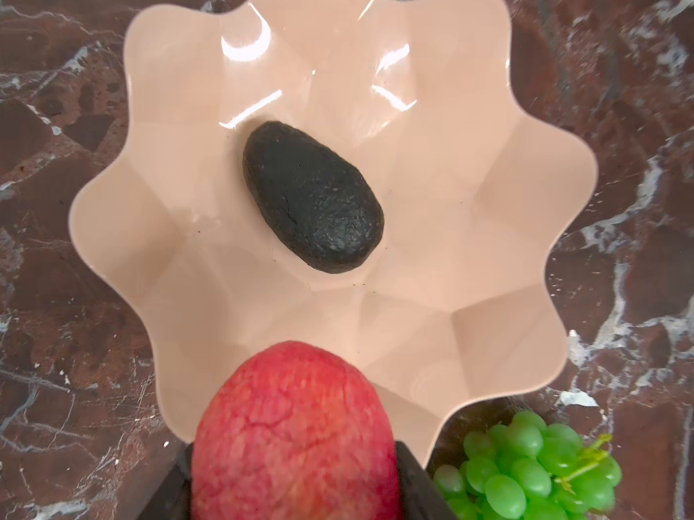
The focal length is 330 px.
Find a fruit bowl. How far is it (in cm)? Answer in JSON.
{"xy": [382, 74], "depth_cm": 20.4}
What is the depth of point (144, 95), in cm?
16.8
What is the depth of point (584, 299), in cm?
23.7
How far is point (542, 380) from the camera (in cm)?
16.0
